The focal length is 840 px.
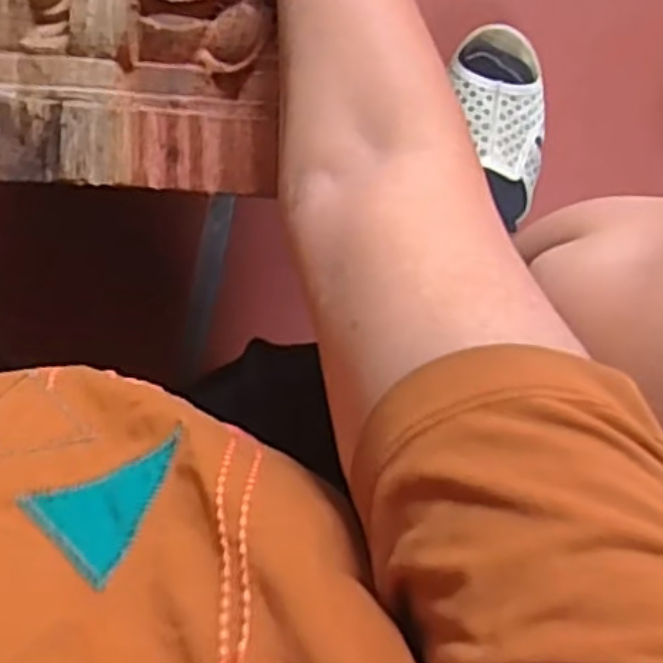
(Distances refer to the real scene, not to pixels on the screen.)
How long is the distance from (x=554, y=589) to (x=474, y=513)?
27 millimetres

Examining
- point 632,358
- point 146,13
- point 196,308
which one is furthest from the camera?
point 196,308

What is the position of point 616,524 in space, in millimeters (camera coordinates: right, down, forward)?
(65, 43, 201)

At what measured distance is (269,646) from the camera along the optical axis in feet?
0.773

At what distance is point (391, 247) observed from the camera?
264mm

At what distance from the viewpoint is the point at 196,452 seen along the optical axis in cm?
30.4

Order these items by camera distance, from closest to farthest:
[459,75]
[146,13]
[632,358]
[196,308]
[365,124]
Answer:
[632,358]
[365,124]
[146,13]
[459,75]
[196,308]

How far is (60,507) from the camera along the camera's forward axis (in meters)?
0.334

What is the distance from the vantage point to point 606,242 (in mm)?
283

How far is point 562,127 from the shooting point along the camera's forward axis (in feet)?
2.170

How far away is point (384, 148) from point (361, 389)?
9.3 cm

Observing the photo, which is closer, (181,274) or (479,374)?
(479,374)

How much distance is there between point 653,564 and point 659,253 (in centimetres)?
10.4

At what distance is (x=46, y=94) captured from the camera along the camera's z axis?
1.387 feet

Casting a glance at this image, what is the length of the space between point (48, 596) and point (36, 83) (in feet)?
0.846

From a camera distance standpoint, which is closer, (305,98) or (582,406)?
(582,406)

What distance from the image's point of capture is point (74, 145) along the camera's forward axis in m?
0.421

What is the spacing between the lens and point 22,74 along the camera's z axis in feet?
1.391

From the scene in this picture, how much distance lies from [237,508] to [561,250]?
0.459 ft

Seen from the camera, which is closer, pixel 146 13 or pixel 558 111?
pixel 146 13

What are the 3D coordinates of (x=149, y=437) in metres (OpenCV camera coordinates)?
(-0.069, 0.039, 0.336)

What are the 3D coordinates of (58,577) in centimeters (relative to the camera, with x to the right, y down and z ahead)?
(-9.2, 8.1, 30.5)

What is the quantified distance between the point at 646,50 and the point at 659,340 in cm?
50.5
